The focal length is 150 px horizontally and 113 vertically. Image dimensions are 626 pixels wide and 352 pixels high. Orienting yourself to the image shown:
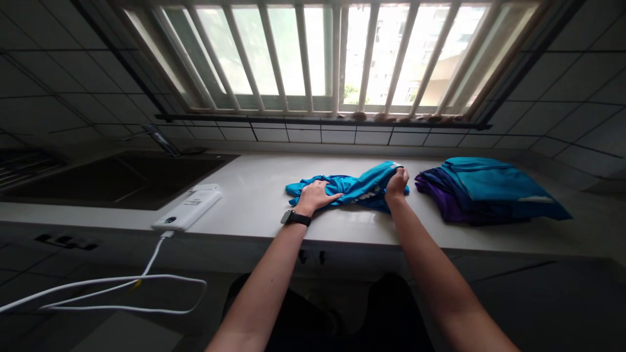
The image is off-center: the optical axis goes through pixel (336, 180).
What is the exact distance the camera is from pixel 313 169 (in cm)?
61.8

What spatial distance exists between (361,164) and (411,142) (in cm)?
25.6

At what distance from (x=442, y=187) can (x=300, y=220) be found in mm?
394

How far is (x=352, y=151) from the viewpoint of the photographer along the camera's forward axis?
749mm

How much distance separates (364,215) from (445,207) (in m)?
0.206

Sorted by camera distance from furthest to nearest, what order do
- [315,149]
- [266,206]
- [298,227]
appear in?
[315,149] > [266,206] > [298,227]

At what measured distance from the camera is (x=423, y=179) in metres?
0.472

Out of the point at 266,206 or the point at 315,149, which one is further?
the point at 315,149

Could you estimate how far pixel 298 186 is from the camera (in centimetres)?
46.7

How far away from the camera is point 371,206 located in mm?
418

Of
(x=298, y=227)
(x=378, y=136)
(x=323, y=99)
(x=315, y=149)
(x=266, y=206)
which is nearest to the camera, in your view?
(x=298, y=227)

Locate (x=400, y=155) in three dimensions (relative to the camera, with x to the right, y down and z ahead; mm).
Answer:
(324, -170, 780)

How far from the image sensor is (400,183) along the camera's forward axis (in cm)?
35.6

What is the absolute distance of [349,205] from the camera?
42.2 centimetres

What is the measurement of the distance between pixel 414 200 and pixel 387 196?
5.35 inches

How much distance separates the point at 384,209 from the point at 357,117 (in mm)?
471

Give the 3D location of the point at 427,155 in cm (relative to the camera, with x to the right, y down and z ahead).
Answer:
(44.7, -16.5, 75.8)

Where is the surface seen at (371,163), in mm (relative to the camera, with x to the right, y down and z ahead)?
(159, -104, 699)

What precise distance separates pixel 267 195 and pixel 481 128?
0.848 metres

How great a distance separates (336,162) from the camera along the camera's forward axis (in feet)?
2.240

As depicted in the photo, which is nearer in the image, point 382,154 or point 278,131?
point 278,131

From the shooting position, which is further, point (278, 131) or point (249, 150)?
point (249, 150)

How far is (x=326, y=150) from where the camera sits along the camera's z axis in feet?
2.451
